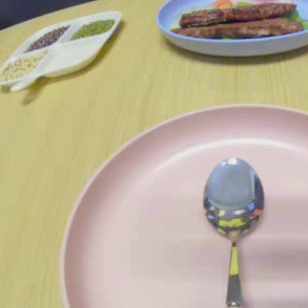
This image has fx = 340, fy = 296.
Input: Which is more close to camera, the point at (45, 190) or the round pink plate at pixel (155, 249)? Tell me briefly.
Output: The round pink plate at pixel (155, 249) is closest.
Input: Camera distance of the point at (279, 286) (mm)? Tell me briefly.
Output: Roughly 155 mm.
Input: How far is the checked-handle steel spoon at pixel (234, 249) from me, looking through this camera (mm)? Tell me briefly.
Output: Approximately 171 mm.
Input: What's the z-distance of the point at (179, 73) from the camera (mm)? Tell me briefly.
Output: It's roughly 316 mm from the lens.
